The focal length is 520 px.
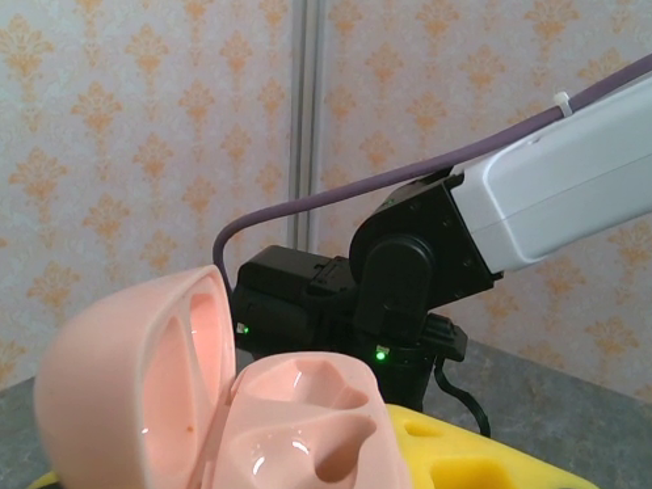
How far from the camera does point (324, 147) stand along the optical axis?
827 millimetres

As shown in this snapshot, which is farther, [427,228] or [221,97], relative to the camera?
[221,97]

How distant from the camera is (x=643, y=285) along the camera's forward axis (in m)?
0.617

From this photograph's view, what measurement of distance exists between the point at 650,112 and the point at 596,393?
477 millimetres

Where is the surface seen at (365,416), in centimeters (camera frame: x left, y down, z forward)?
(-0.5, 2.2, 6.7)

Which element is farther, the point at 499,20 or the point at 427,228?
the point at 499,20

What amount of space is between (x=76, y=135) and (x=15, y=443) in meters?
0.310

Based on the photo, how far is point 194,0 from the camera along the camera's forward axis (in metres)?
0.616

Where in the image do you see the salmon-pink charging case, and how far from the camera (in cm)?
[299, 462], 6.3 cm

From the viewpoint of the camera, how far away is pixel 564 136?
228mm

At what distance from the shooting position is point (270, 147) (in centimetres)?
79.7

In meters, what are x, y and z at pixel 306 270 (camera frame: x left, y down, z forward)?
(0.012, 0.016, 0.308)

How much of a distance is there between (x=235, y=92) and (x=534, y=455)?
56.5cm

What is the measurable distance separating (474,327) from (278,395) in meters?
0.721

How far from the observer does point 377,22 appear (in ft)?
2.370

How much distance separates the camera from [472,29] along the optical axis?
0.653m

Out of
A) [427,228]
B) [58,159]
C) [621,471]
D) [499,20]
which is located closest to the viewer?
[427,228]

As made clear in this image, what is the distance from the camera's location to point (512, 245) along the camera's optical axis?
0.793 ft
